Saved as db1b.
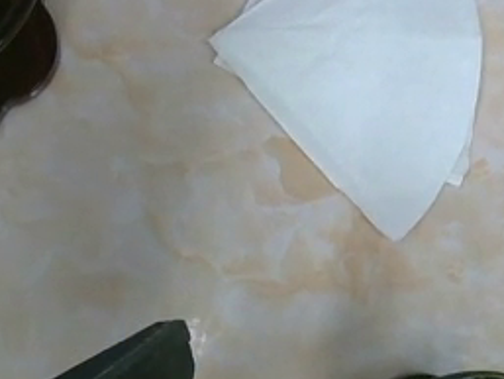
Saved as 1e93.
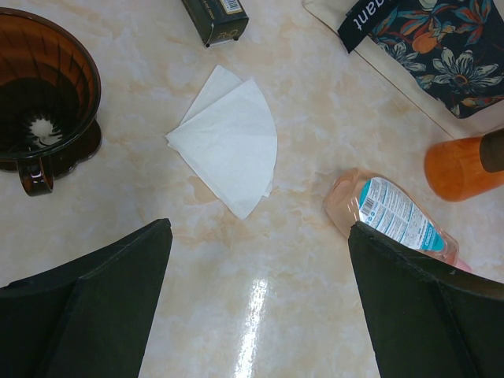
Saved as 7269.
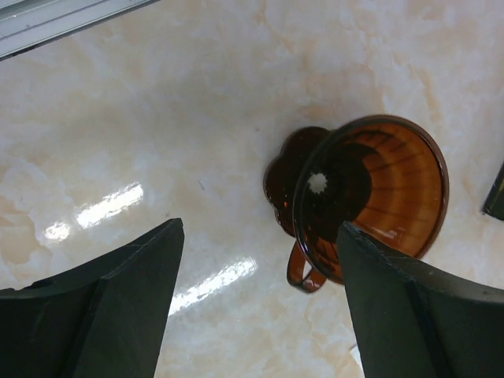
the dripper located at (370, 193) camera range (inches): 9
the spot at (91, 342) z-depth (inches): 3
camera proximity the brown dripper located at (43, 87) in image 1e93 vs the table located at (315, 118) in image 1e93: brown dripper
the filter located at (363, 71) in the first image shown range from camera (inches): 13
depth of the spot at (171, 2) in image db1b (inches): 13
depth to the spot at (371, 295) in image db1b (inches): 13
